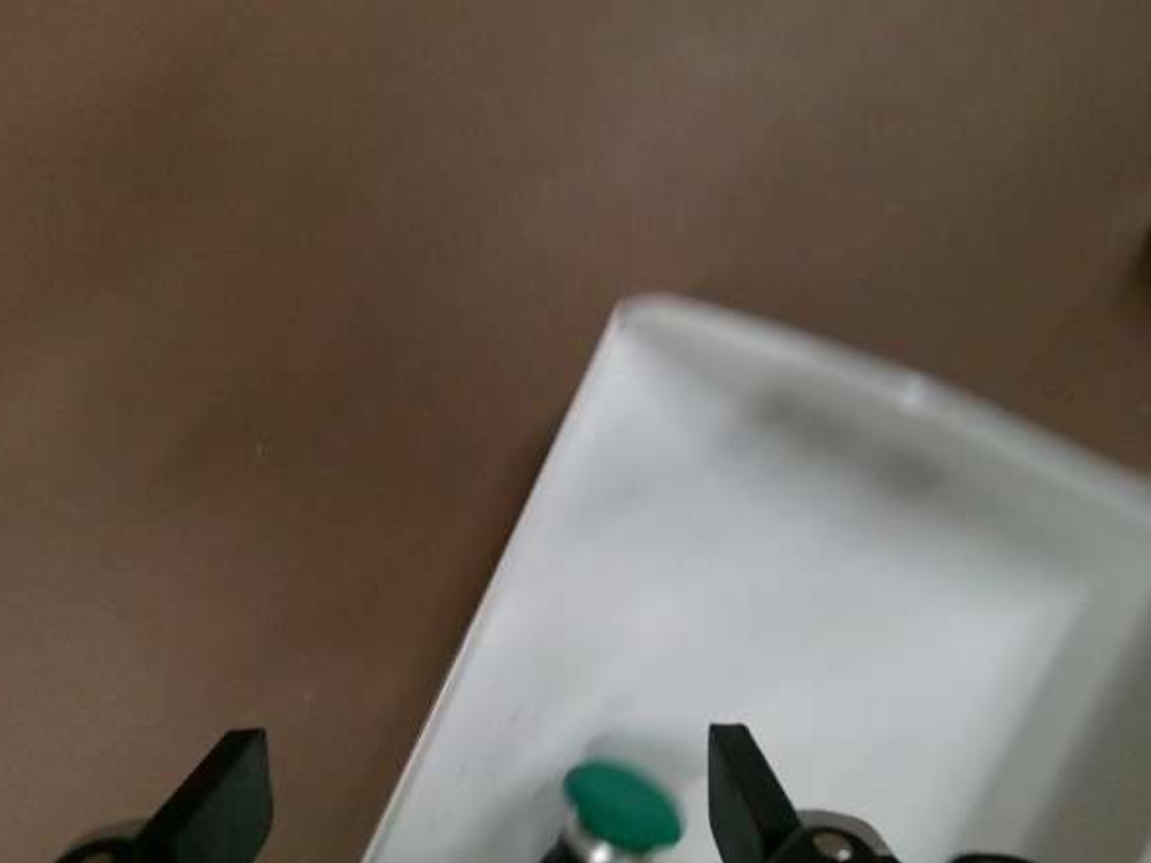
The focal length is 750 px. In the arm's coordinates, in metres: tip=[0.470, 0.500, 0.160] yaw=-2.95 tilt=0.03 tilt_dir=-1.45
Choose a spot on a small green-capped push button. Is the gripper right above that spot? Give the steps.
Small green-capped push button: at (620, 806)
Where the gripper would land: (502, 624)
Error right in the picture ~ 0.038 m
Error up in the picture ~ -0.056 m
Picture right, in the arm's axes = (cos(yaw), sin(yaw)) = (cos(-2.95), sin(-2.95)) = (-0.982, -0.190)
Picture up, in the arm's axes = (-sin(yaw), cos(yaw)) = (0.190, -0.982)
Move = error right * picture right + error up * picture up = 0.038 * (-0.982, -0.190) + (-0.056) * (0.190, -0.982) = (-0.048, 0.048) m
Target = tip + move = (0.470, 0.500) + (-0.048, 0.048) = (0.422, 0.548) m
Distance to move = sqrt((-0.048)**2 + 0.048**2) = 0.068 m
Lined up (within 0.02 m)? 0.068 >= 0.02, so no
